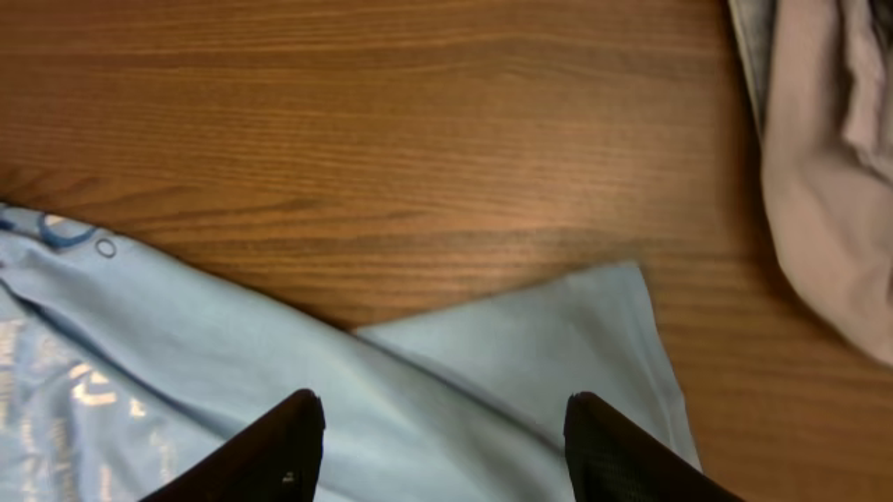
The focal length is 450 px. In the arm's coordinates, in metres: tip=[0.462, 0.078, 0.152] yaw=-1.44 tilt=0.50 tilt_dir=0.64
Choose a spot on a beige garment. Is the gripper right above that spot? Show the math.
Beige garment: pixel (829, 194)
Where the gripper would land: (517, 314)
Offset right in the picture ~ 0.119 m
Offset up in the picture ~ 0.057 m
Picture right, in the arm's axes = (cos(yaw), sin(yaw)) = (cos(-1.44), sin(-1.44)) = (0.130, -0.991)
Picture up, in the arm's axes = (-sin(yaw), cos(yaw)) = (0.991, 0.130)
Move = offset right * picture right + offset up * picture up = 0.119 * (0.130, -0.991) + 0.057 * (0.991, 0.130) = (0.072, -0.111) m
Target = tip + move = (0.462, 0.078) + (0.072, -0.111) = (0.534, -0.033) m
Length of the move = sqrt(0.072**2 + (-0.111)**2) = 0.132 m
Lined up (within 0.02 m)? 0.132 >= 0.02, so no
